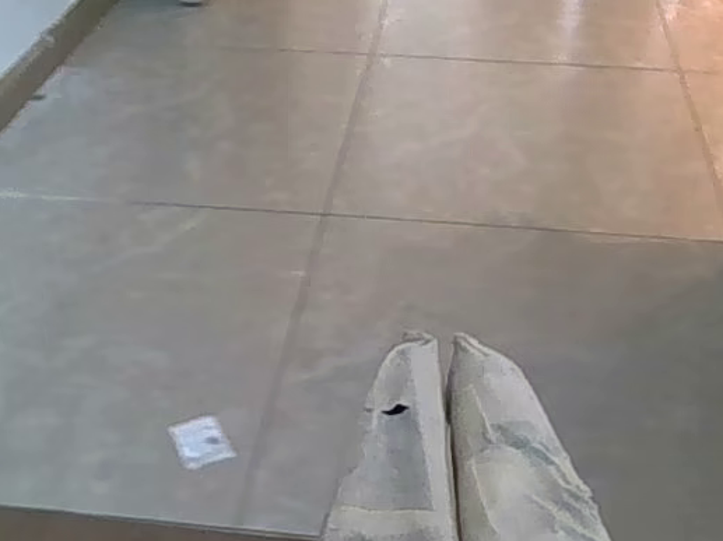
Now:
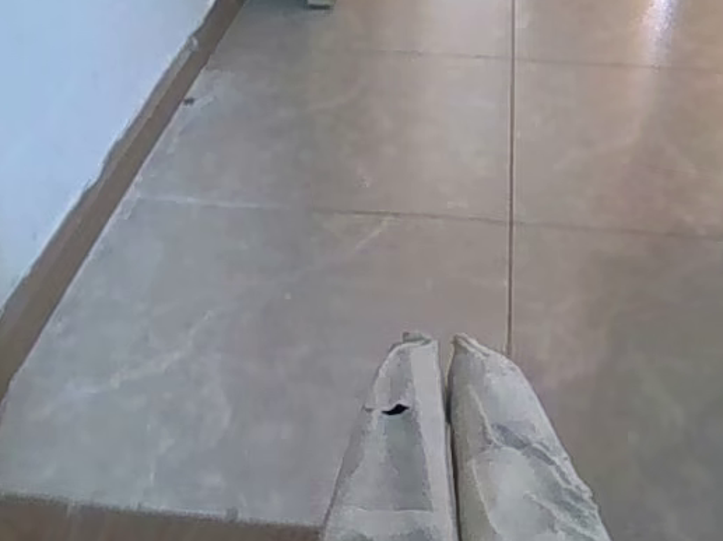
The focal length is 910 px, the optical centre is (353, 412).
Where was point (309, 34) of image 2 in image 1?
[176, 31]
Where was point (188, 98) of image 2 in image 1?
[38, 95]
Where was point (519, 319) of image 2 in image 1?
[309, 309]
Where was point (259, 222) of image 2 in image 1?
[77, 216]
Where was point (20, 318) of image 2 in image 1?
out of view
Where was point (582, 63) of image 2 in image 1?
[438, 58]
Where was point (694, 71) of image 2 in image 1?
[548, 66]
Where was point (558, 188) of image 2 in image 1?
[382, 180]
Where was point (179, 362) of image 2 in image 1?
out of view
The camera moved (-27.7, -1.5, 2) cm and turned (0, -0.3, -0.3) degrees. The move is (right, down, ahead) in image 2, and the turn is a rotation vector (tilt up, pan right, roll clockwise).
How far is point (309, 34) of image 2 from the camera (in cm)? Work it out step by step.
Match in image 1: (176, 31)
Lens distortion: small
Corrected for the turn = (176, 31) rotated by (0, 0.3, 0.3) degrees = (183, 30)
Shift in x = 183 − 309 = -126 px
Pixels from centre = 183 − 353 = -170 px
Depth = (focal length × move right − pixels from centre × move ahead) / shift = (910 × (-27.7) − (-170) × 2) / (-126) = (-25207 − (-340)) / (-126) = -24867 / (-126) = 197.4 cm
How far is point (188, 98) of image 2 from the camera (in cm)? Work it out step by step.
Match in image 1: (38, 95)
Lens distortion: small
Corrected for the turn = (38, 95) rotated by (0, 0.3, 0.3) degrees = (45, 94)
Shift in x = 45 − 188 = -143 px
Pixels from centre = 45 − 353 = -308 px
Depth = (focal length × move right − pixels from centre × move ahead) / shift = (910 × (-27.7) − (-308) × 2) / (-143) = (-25207 − (-616)) / (-143) = -24591 / (-143) = 172.0 cm
